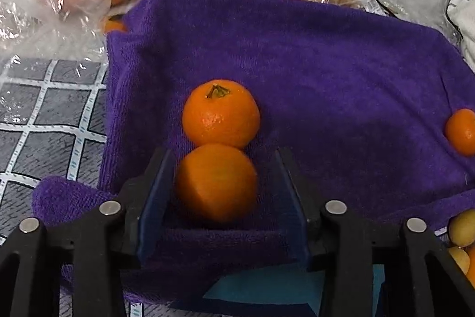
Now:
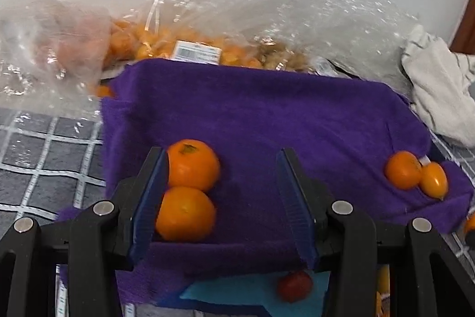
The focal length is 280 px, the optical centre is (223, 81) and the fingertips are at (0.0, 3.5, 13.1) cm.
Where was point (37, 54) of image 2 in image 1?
out of view
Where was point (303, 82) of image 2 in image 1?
[351, 19]
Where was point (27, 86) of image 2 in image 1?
[24, 27]
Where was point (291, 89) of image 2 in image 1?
[338, 26]
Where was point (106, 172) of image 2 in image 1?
[109, 123]
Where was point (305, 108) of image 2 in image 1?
[355, 48]
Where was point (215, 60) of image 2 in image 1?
out of view
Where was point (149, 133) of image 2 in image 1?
[167, 72]
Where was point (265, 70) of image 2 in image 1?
[308, 1]
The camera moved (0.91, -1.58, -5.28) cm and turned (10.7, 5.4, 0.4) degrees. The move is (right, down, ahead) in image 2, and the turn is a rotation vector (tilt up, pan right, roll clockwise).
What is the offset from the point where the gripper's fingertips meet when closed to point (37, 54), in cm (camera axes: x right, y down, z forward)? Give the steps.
Same point in image 1: out of view, so can't triangulate
Estimated depth: about 24.5 cm
Right of the camera: about -19.5 cm
Down from the camera: about -2.8 cm
From the fingertips = (right, down, depth) - fingertips = (-19.5, -2.8, 24.5) - (0.0, 3.5, 13.1) = (-19.5, -6.3, 11.4) cm
Would the fingertips close on that exact spot? no
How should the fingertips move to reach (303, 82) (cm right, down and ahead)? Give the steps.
Same point in image 1: (351, 19)
Lens distortion: too large to triangulate
Estimated depth: about 32.9 cm
Right of the camera: about 9.7 cm
Down from the camera: about 0.1 cm
From the fingertips = (right, down, depth) - fingertips = (9.7, 0.1, 32.9) - (0.0, 3.5, 13.1) = (9.7, -3.4, 19.8) cm
Would the fingertips close on that exact spot? no
